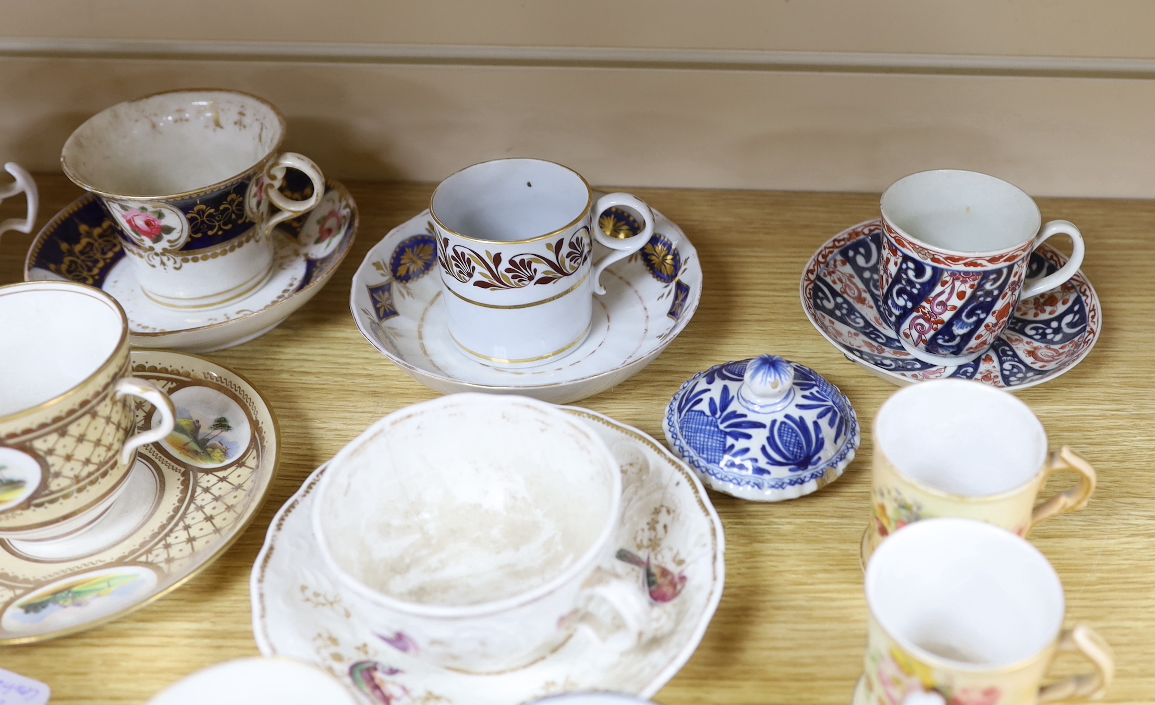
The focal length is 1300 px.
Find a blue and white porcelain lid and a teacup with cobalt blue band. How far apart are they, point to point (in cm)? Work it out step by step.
Blue and white porcelain lid: at (764, 429), depth ~ 44.8 cm
Teacup with cobalt blue band: at (192, 189), depth ~ 54.0 cm
Offset across the image ~ 24.3 cm
Depth offset = 54.0 - 44.8 = 9.2 cm
Total distance = sqrt(offset across the image**2 + depth offset**2) = sqrt(24.3**2 + 9.2**2) = 26.0 cm
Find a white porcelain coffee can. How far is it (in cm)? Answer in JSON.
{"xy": [527, 256], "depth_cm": 46.8}
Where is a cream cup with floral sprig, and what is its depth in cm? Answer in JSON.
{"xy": [482, 535], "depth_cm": 43.5}
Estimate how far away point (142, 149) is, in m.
0.544
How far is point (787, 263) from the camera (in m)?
0.559
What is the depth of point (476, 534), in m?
0.435
